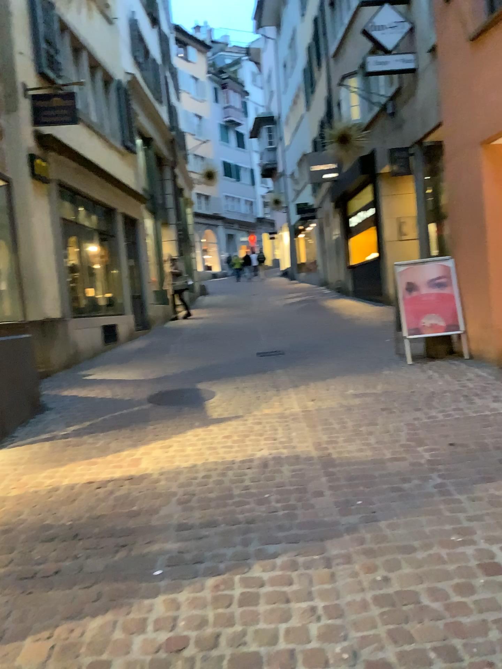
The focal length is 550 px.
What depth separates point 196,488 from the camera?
10.8 ft

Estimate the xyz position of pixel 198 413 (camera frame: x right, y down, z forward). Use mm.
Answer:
(-456, 765, 4949)

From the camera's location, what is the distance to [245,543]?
2.63 metres

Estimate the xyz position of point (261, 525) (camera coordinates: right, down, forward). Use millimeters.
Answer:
(59, 1001, 2801)

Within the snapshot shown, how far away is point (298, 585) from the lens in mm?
2264

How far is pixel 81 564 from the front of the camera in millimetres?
2551

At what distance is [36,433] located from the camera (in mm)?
4512

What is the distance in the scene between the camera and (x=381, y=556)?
95.5 inches

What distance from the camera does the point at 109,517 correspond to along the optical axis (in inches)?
118

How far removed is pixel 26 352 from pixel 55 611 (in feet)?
10.1

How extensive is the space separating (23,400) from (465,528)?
12.3ft

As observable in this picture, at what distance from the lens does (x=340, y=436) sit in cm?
405

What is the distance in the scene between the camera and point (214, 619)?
6.86 feet

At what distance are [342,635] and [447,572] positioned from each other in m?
0.57

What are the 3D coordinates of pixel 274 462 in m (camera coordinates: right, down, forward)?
(0.16, 0.89, 3.64)

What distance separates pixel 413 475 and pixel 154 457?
5.73ft

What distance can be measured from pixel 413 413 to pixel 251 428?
1.29 m
